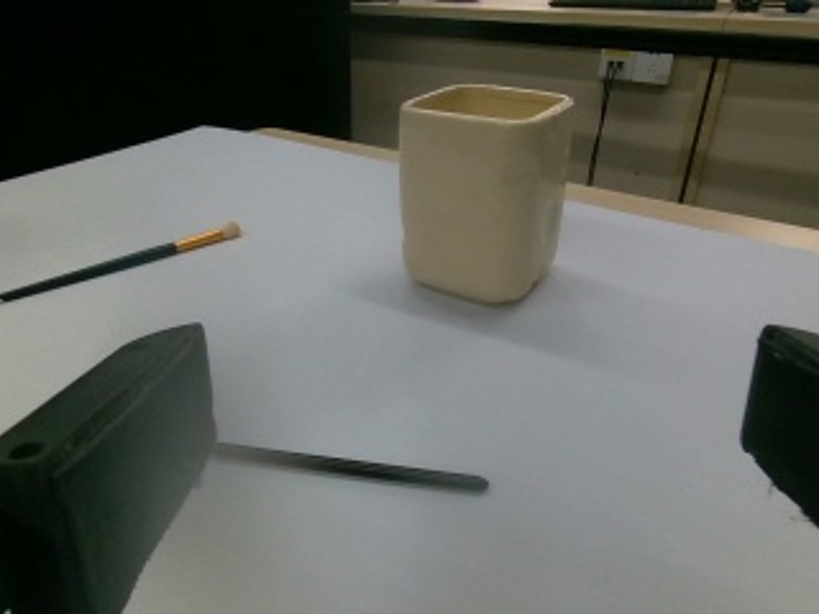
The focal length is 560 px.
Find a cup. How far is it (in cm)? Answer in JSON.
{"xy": [485, 134], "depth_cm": 27.8}
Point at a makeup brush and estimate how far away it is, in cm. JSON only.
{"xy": [229, 231], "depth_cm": 41.6}
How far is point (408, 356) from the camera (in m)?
0.294
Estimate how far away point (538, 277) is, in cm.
34.4
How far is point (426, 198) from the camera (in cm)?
31.4
